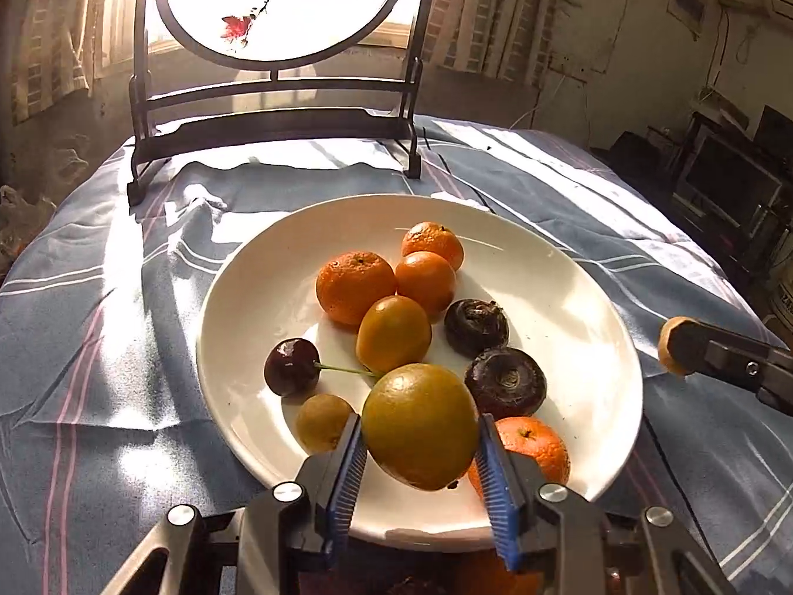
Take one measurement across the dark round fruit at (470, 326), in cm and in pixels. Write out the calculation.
Physical size ≈ 3.6 cm
Edge pixels: (446, 336), (503, 314)
Size in pixels = √((503 − 446)² + (336 − 314)²) = 61 px
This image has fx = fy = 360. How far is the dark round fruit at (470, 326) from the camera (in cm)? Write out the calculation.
Depth = focal length × physical size ÷ size in pixels = 360 × 3.6 ÷ 61 = 21.2 cm
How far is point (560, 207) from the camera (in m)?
0.433
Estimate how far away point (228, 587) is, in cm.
10.7
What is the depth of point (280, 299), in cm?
21.2
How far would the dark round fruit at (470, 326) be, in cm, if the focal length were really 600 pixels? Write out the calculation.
Depth = focal length × physical size ÷ size in pixels = 600 × 3.6 ÷ 61 = 35.4 cm
